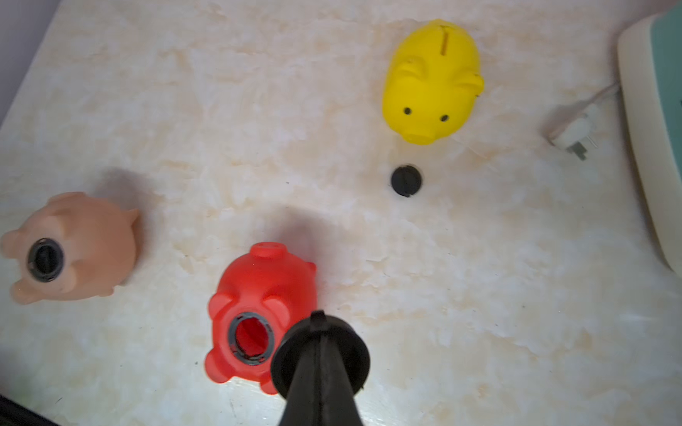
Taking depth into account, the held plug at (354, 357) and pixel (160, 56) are 0.524 meters apart.
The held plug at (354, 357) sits 0.096 meters from the camera.
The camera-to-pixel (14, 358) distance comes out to 0.332 meters.
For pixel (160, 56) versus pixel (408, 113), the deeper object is pixel (160, 56).
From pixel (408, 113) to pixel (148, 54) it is 0.446 meters.
